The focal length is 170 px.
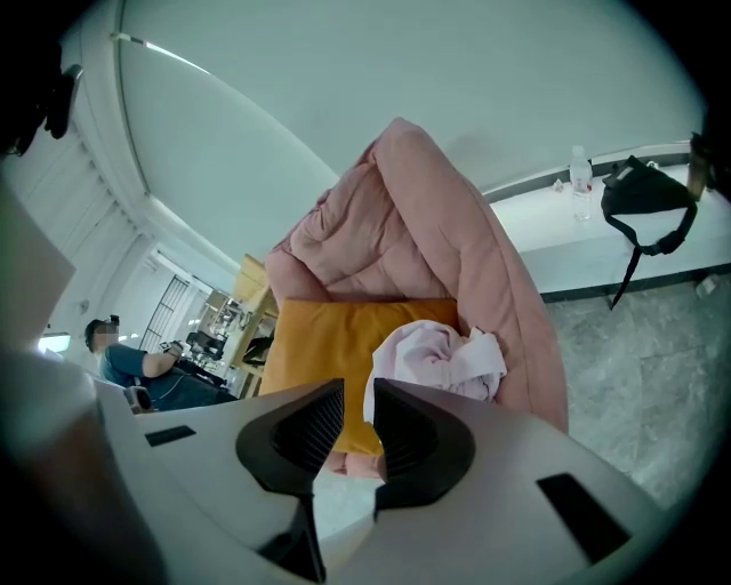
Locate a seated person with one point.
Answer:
(114, 354)

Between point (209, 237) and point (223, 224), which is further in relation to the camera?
point (209, 237)

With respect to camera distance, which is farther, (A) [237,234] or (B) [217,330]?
(B) [217,330]

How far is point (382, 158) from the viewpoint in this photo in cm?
33.8

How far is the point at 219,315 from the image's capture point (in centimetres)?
302.1

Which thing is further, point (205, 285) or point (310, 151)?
point (205, 285)

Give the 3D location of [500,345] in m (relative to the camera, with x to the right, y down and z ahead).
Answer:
(0.202, 0.078, 0.209)

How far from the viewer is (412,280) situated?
43.6 cm

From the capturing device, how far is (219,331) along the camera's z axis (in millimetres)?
3122

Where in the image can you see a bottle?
(580,170)

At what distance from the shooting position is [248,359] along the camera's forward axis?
1199mm

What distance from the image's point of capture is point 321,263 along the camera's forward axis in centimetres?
53.4

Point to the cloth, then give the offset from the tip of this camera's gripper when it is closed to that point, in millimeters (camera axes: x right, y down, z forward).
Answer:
[435,354], offset (122, 46, 148)

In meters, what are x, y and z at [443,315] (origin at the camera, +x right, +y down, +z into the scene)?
(0.179, 0.052, 0.362)

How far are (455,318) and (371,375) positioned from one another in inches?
8.56

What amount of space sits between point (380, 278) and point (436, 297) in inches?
6.56

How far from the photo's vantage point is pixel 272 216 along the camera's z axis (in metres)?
0.951

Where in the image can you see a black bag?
[644,207]

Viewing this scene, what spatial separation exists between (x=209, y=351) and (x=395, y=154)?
445.6cm

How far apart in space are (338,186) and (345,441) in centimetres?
59.2

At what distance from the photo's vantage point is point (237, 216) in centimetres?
104.2
